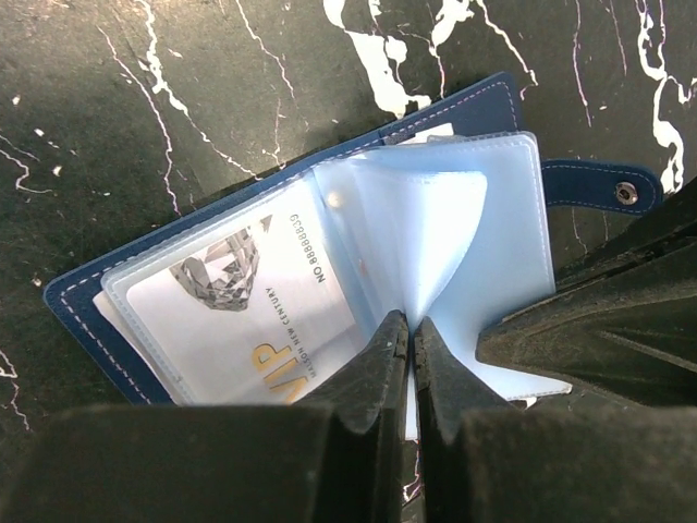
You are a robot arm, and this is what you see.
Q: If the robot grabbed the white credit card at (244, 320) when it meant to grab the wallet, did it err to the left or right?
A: left
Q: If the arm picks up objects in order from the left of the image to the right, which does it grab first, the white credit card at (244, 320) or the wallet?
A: the white credit card
